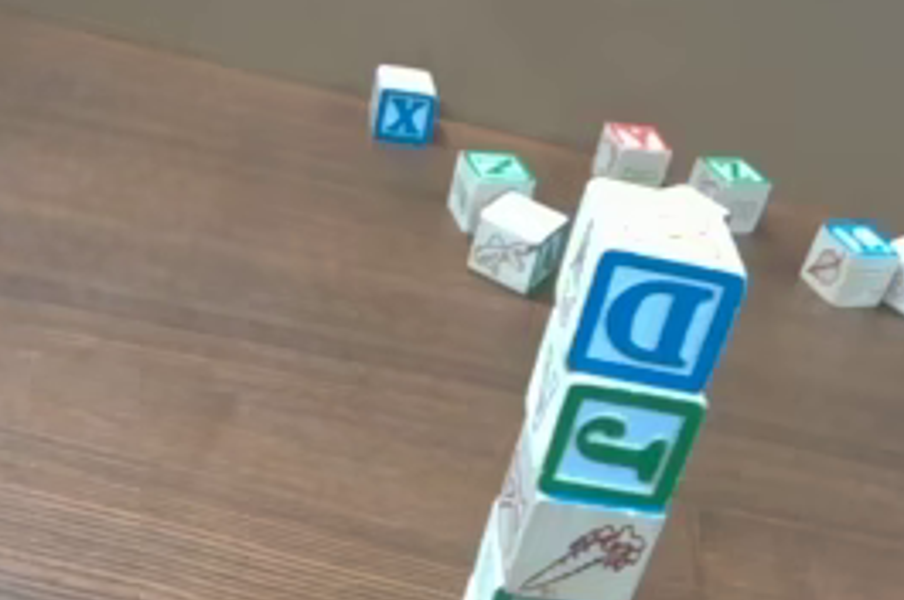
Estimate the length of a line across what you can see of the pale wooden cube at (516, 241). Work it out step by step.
Real size ≈ 3.8 cm
Edge pixels: (497, 281), (536, 202)
Size in the image = √((536 - 497)² + (281 - 202)²) = 88 px
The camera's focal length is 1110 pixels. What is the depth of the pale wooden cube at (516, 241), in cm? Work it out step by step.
Depth = focal length · real size / size in the image = 1110 · 3.8 / 88 = 47.9 cm
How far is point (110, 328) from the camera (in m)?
0.395
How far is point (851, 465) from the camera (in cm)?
42.5
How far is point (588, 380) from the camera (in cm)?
22.1
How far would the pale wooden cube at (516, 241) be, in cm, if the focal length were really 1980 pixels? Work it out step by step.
Depth = focal length · real size / size in the image = 1980 · 3.8 / 88 = 85.5 cm
